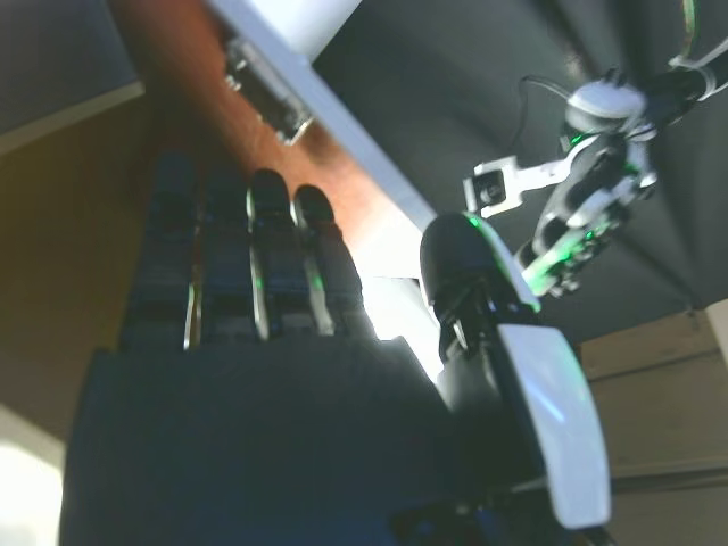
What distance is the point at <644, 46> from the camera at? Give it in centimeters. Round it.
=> 60 cm from the camera.
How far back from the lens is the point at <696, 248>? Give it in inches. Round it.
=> 30 in from the camera.
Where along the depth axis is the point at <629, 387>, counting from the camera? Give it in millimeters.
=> The depth is 1809 mm.
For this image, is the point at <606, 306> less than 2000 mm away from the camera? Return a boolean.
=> True
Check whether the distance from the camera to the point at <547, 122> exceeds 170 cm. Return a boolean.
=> False
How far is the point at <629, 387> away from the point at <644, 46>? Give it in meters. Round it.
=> It comes to 1.75 m.
